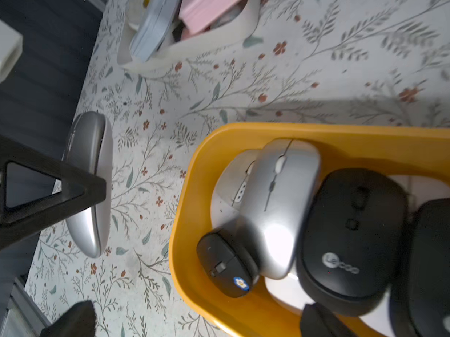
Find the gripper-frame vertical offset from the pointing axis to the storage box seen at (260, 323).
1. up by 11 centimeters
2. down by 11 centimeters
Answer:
2
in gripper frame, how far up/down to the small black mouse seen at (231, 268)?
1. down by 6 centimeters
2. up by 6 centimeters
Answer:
1
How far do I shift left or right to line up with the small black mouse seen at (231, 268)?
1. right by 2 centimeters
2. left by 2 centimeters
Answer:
1
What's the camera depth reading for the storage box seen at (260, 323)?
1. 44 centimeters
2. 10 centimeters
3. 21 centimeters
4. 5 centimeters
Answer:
3
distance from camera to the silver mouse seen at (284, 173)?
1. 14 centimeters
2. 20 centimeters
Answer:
2
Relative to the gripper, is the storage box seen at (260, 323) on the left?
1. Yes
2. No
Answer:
2
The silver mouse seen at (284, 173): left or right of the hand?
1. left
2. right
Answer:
2
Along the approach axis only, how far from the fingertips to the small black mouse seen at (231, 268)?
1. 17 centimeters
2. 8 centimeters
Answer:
2
